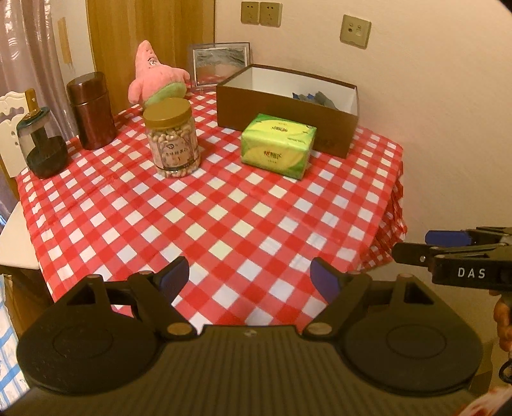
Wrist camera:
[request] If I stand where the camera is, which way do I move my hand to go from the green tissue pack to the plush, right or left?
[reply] left
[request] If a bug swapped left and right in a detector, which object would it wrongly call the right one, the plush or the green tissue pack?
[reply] the plush
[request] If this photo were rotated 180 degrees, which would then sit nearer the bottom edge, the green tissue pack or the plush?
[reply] the plush
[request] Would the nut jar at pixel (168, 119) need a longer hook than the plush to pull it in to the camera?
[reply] no
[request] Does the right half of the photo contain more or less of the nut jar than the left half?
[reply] less
